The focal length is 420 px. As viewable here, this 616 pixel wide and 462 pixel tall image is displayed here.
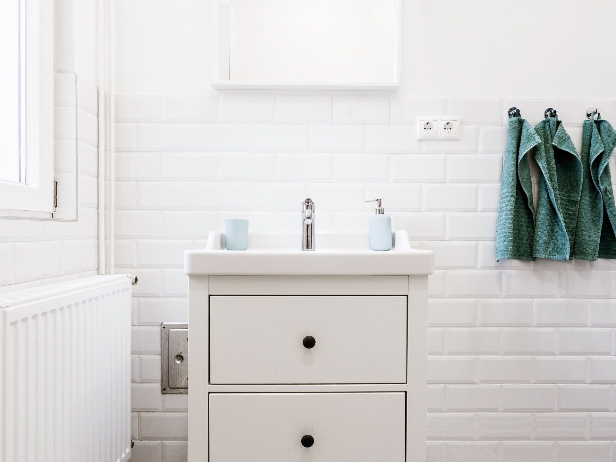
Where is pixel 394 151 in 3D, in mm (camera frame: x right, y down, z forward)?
(295, -271, 1441)

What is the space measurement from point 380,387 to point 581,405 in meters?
0.89

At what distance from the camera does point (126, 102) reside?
142 cm

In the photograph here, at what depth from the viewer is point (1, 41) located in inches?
42.4

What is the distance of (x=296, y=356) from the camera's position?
40.5 inches

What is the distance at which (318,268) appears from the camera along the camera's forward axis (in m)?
1.02

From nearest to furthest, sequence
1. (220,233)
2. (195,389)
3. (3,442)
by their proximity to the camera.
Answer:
(3,442) < (195,389) < (220,233)

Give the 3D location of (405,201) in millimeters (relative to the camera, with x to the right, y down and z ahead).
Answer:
(330, -102, 1440)

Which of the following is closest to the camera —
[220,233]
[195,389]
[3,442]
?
[3,442]

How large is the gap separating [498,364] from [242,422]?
35.8 inches

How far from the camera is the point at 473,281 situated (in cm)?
145

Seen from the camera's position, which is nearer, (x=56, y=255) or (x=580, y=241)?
(x=56, y=255)

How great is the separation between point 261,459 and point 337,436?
192 mm

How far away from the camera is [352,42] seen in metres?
1.43

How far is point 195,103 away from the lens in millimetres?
1428

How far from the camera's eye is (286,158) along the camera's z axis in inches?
56.4

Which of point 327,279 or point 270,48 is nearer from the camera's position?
point 327,279

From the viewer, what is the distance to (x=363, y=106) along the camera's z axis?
56.6 inches

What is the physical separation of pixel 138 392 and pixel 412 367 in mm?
945

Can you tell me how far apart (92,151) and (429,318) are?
4.01 ft

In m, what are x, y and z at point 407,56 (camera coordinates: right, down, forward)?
(0.34, -0.59, 1.44)

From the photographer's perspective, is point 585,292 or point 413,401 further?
point 585,292

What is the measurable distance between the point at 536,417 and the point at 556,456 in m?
0.15
